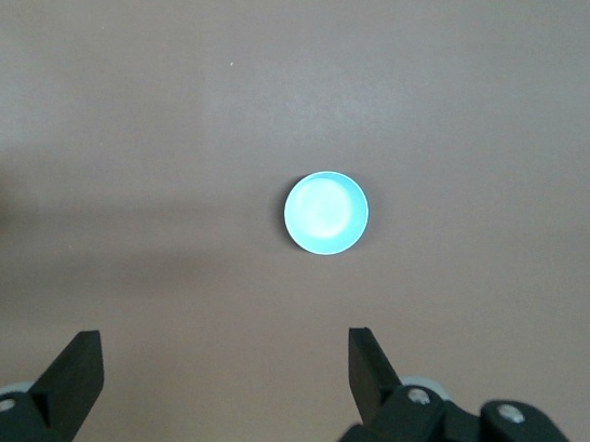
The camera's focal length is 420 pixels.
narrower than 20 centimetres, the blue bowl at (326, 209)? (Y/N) Y
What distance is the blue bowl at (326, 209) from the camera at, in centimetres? 63.6
